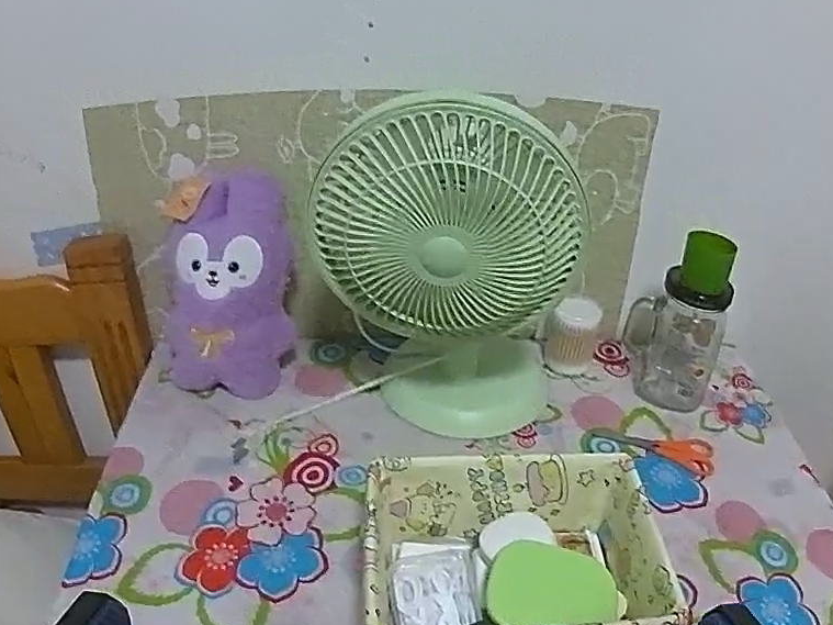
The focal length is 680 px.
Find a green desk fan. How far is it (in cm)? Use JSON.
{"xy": [445, 210], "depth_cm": 45.9}
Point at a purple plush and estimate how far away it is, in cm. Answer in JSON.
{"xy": [232, 254], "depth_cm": 62.8}
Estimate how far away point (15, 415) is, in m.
0.79
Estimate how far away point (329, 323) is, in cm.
76.9
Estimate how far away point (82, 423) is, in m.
0.83
